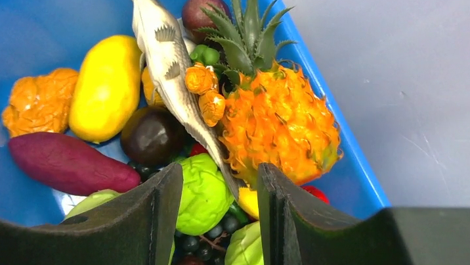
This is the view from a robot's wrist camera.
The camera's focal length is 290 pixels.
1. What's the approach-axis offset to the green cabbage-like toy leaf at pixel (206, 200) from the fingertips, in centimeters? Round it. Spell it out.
Three centimetres
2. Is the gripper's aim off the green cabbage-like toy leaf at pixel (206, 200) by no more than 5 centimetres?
Nope
